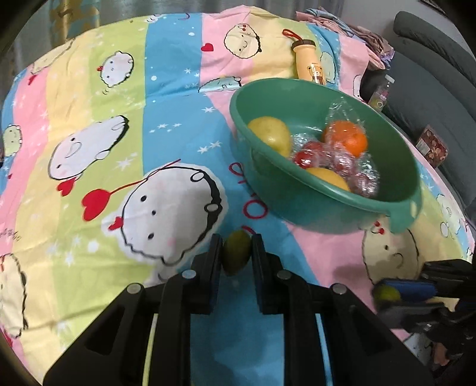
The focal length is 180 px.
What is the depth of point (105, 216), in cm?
14.4
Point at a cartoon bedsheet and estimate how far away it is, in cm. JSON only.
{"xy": [119, 98], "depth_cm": 27.6}
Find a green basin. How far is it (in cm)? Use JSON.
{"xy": [327, 205], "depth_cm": 10.1}
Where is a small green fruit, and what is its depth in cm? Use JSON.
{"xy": [236, 256], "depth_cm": 10.8}
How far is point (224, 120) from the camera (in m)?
0.249
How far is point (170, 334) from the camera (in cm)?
4.4
